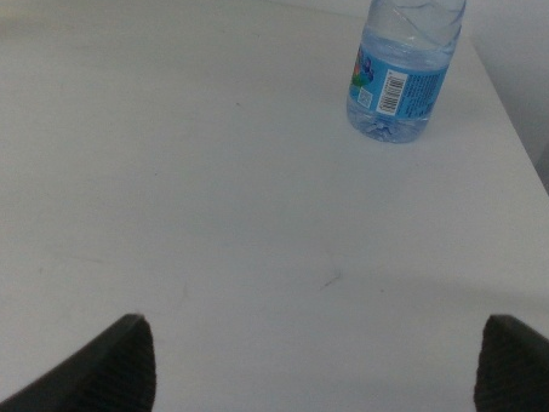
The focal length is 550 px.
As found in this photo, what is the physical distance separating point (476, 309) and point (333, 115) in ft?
0.66

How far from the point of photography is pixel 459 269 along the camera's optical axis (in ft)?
1.04

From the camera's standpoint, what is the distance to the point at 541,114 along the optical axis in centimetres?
66.4

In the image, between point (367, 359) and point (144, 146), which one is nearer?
point (367, 359)

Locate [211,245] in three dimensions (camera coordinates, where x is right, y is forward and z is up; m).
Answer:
(-0.035, 0.302, -0.022)

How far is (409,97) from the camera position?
39.2cm

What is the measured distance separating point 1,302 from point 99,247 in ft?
0.17

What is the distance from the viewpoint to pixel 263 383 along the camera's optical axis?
23.9 cm

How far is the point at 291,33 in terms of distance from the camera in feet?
1.81

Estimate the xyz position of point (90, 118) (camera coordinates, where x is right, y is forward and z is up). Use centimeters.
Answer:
(-12.7, 38.0, 6.1)

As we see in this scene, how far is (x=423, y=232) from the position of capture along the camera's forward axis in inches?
13.30

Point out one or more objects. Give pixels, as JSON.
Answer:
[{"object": "water bottle", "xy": [402, 66]}]

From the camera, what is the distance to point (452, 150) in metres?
0.42

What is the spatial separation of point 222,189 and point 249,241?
0.158 feet

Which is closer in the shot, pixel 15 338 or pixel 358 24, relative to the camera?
pixel 15 338

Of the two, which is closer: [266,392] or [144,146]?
[266,392]

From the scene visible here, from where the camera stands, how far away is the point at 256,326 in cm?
26.2

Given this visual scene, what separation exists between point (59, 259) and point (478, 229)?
0.814ft
